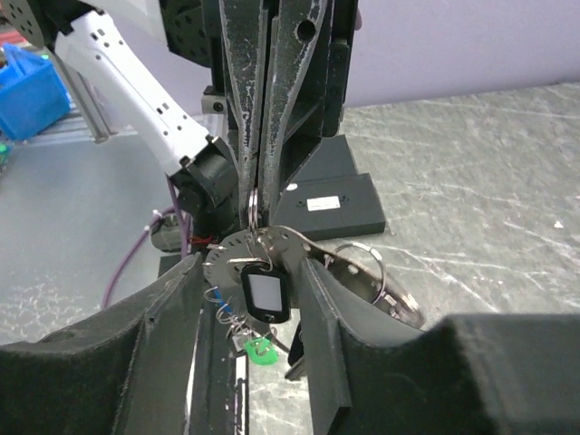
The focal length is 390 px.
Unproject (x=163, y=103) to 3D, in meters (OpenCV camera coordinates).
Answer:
(-0.152, -0.136, 0.460)

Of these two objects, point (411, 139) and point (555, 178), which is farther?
point (411, 139)

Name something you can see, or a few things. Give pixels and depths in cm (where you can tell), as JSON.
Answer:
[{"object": "perforated metal disc", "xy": [287, 246], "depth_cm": 15.7}, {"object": "green-tagged key", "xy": [263, 350]}]

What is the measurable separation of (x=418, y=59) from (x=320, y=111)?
0.626m

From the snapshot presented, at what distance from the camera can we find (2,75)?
0.882 metres

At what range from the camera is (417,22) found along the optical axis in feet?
2.235

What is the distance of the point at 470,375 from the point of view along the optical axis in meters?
0.037

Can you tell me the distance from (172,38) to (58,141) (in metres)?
0.603

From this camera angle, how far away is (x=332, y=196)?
1.943ft

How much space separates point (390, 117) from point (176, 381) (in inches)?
27.85

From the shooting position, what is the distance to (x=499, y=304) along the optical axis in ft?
1.614

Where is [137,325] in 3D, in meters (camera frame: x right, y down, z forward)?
(-0.032, 0.023, 0.081)

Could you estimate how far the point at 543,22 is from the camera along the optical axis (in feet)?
2.320

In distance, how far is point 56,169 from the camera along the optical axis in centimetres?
71.6

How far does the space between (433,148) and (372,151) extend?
10.3 cm

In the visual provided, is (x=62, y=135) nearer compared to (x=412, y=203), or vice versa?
(x=412, y=203)

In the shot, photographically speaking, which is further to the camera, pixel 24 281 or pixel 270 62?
pixel 24 281

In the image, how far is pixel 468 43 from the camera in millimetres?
723
